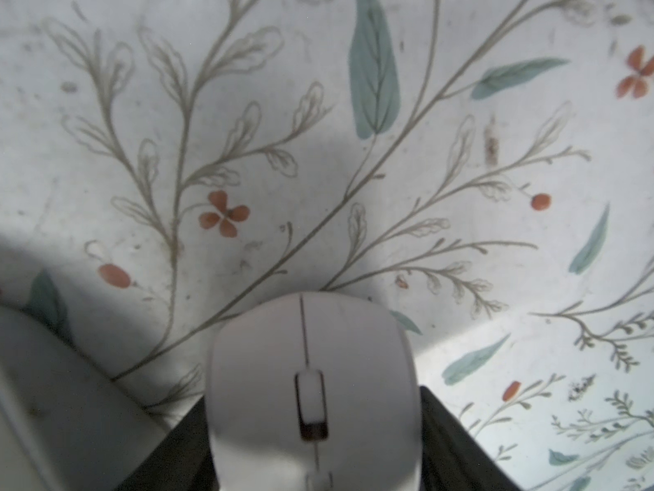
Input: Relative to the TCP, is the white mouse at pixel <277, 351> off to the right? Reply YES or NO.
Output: NO
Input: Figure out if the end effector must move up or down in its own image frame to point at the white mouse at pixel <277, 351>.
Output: Up
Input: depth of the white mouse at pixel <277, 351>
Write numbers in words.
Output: Three inches
